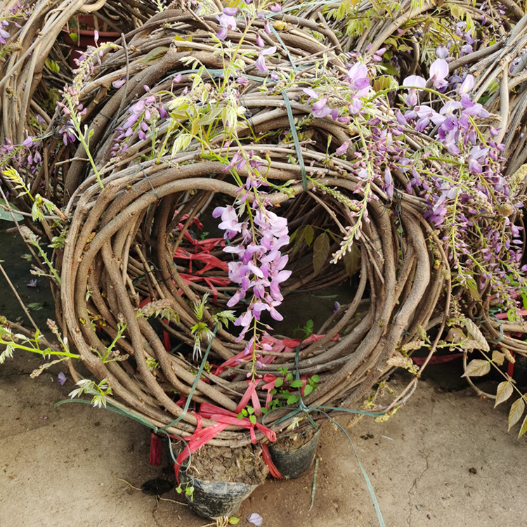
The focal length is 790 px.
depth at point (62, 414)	1387 millimeters
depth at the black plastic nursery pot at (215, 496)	1189 millimeters
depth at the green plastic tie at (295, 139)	994 millimeters
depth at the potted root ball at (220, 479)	1191 millimeters
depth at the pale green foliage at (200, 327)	1248 millimeters
